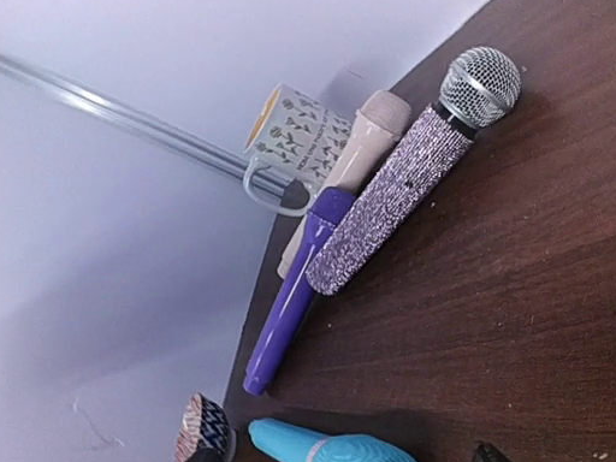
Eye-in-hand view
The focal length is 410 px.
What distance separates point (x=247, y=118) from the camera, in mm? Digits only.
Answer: 633
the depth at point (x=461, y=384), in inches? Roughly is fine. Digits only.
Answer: 8
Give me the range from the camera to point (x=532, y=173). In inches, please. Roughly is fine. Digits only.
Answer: 8
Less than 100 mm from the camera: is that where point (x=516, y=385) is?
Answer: no
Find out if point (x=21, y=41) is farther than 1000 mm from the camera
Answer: no
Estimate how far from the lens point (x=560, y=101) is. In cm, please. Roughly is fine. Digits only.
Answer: 21
